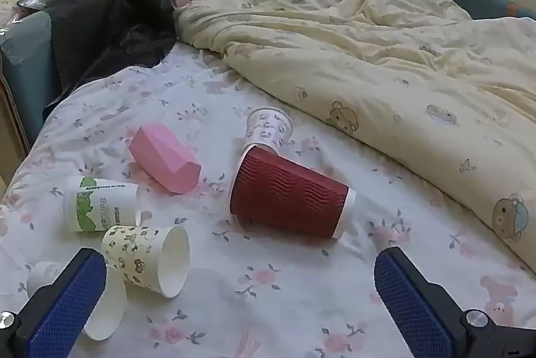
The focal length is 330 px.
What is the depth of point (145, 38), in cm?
101.7
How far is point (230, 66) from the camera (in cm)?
75.9
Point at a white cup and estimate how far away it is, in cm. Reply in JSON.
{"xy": [93, 203], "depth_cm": 33.6}
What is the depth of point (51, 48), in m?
0.576
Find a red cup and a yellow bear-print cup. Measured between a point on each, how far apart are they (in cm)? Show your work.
Red cup: pixel (275, 191), depth ≈ 34.2 cm
Yellow bear-print cup: pixel (152, 258), depth ≈ 27.0 cm
Offset in the image plane ≈ 12.6 cm
Depth offset = 34.2 - 27.0 = 7.2 cm
Total distance = √(offset in the image plane² + depth offset²) = √(12.6² + 7.2²) = 14.5 cm
